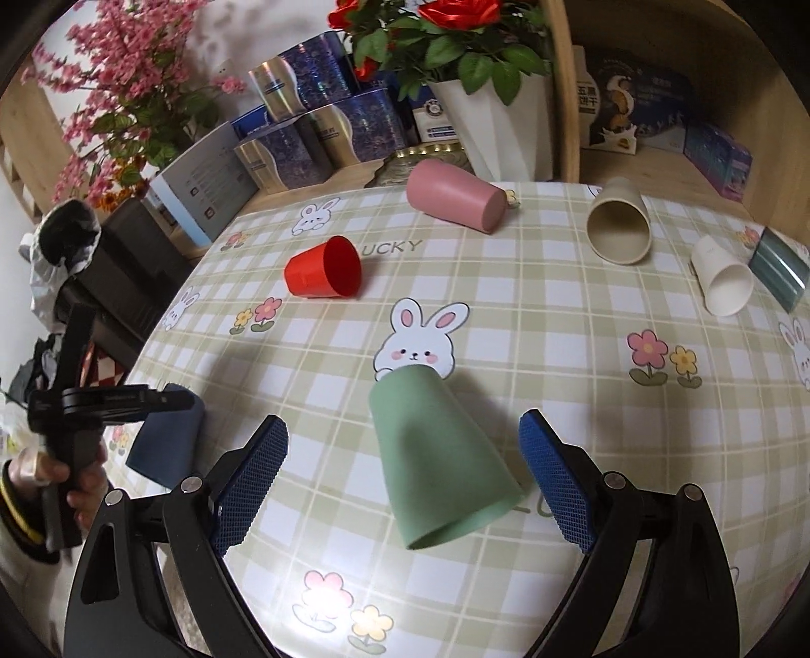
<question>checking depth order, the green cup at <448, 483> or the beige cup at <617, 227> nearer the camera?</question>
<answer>The nearer one is the green cup.</answer>
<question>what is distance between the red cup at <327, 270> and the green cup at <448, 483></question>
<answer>About 0.236 m apart.</answer>
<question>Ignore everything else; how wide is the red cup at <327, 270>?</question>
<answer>Something like 0.055 m.</answer>
